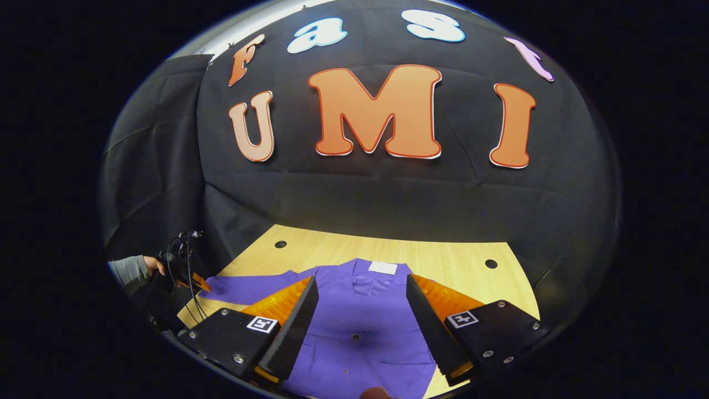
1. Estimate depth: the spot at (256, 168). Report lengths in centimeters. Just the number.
64.7
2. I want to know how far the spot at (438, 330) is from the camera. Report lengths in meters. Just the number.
0.066
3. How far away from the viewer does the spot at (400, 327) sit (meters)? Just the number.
0.326
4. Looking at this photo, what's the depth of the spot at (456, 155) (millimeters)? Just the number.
424
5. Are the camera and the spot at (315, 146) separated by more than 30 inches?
No
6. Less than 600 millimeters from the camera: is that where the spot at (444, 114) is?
Yes
